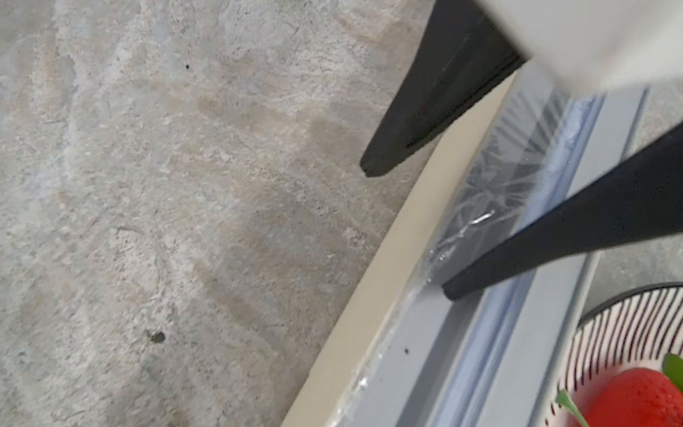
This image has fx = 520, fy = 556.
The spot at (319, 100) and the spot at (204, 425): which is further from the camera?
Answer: spot at (319, 100)
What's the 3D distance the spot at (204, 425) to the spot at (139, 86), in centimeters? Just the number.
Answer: 12
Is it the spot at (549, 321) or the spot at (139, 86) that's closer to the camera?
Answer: spot at (549, 321)
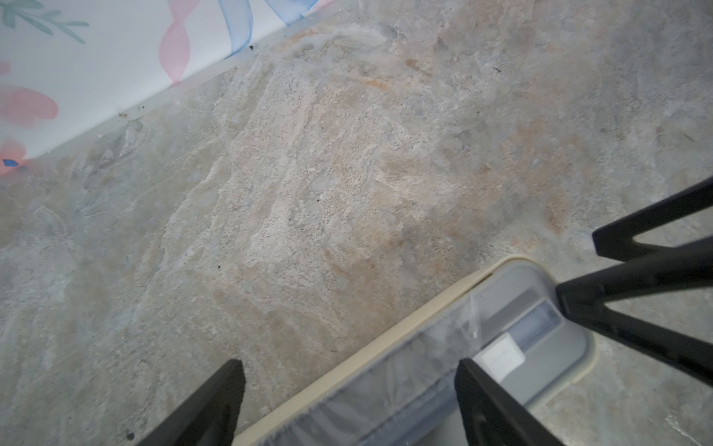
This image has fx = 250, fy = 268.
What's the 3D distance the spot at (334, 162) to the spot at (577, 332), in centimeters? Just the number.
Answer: 18
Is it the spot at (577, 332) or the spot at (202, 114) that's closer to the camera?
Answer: spot at (577, 332)
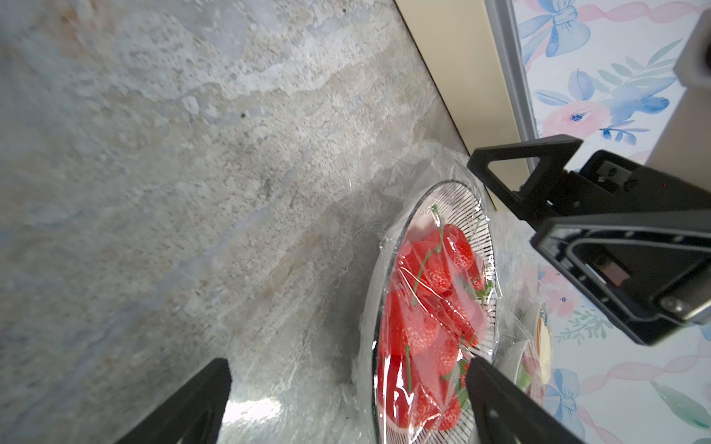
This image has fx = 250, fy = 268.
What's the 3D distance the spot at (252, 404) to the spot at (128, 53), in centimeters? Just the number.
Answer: 14
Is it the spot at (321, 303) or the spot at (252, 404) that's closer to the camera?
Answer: spot at (252, 404)
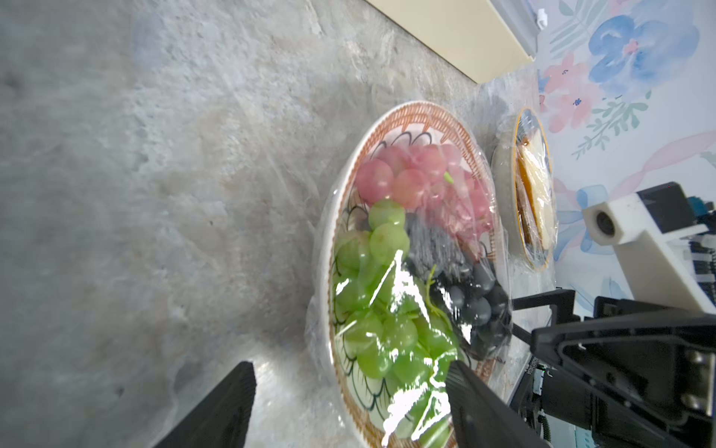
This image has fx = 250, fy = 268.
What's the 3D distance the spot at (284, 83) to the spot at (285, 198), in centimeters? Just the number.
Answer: 6
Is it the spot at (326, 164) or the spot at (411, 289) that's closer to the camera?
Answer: spot at (411, 289)
